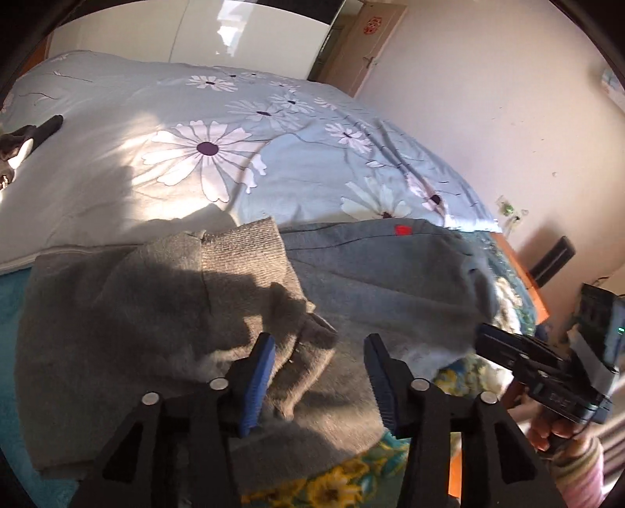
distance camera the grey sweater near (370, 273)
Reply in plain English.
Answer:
The grey sweater near (370, 273) has a depth from the camera of 22.6 centimetres.
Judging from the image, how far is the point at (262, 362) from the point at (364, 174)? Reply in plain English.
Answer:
The point at (262, 362) and the point at (364, 174) are 38.2 centimetres apart.
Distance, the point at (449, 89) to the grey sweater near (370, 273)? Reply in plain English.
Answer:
The distance of the point at (449, 89) from the grey sweater near (370, 273) is about 234.9 centimetres.
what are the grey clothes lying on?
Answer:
on the bed
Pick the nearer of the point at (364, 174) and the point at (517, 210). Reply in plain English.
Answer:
Of the point at (364, 174) and the point at (517, 210), the camera is closer to the point at (364, 174).
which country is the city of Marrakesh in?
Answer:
Marrakesh is in Morocco.
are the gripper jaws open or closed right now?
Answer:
open
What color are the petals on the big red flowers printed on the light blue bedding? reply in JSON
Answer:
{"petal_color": "white", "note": "the big flowers on the light blue bedding are white with dark centers, not red"}
